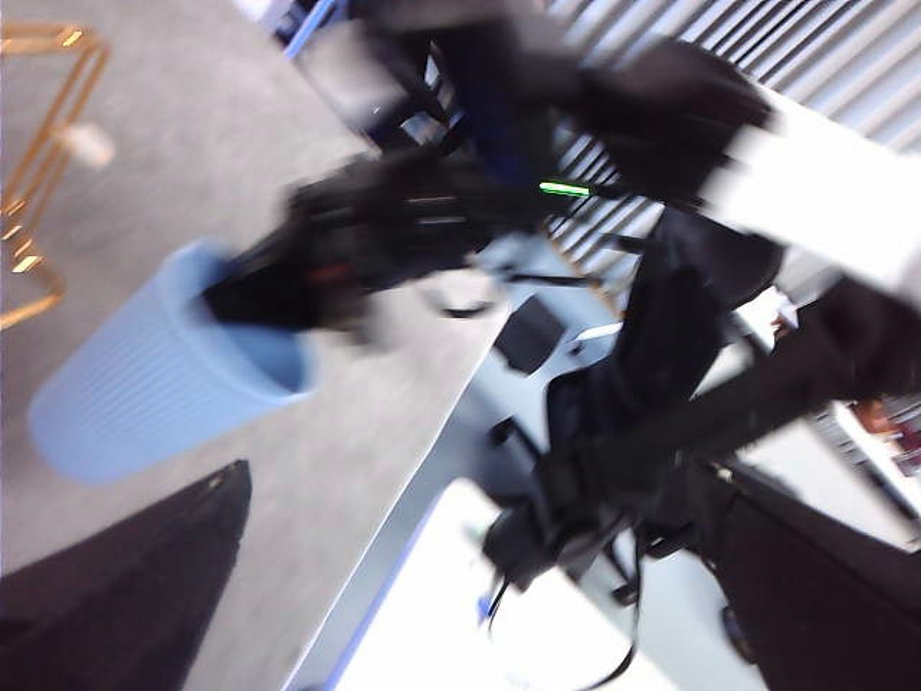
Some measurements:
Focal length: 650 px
> Does the pale blue ribbed plastic cup at (167, 377) fit in 37 millimeters of space side to side? Return JSON.
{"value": false}
> Tell me the distance from the viewpoint to the pale blue ribbed plastic cup at (167, 377). In millimeters, please. Return JSON.
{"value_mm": 285}
